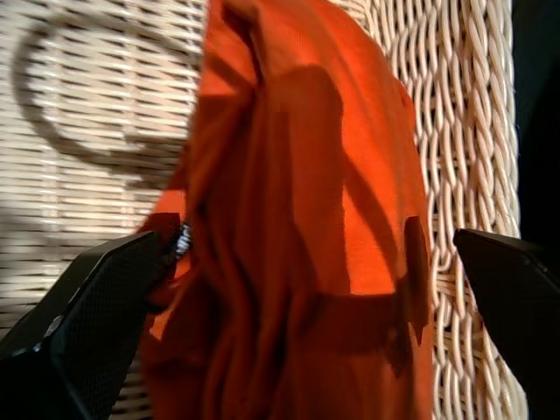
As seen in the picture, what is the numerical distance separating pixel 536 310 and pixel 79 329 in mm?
96

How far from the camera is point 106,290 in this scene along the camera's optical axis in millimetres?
74

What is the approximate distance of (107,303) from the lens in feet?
0.245

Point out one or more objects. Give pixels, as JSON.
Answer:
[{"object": "cloth", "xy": [297, 220]}]

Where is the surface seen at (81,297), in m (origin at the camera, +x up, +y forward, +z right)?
(-0.017, 0.066, -0.038)

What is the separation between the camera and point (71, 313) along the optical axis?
6.2 centimetres

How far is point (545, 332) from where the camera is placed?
0.243 feet

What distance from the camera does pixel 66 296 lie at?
2.57 inches

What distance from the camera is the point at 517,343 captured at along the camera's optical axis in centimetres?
8.3

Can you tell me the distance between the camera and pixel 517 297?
81 millimetres

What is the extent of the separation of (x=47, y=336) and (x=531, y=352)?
0.100 metres

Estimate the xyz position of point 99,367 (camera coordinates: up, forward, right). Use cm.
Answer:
(-3.3, 7.1, -3.7)

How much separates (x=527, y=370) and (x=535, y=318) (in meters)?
0.013

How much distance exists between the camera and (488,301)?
3.61 inches
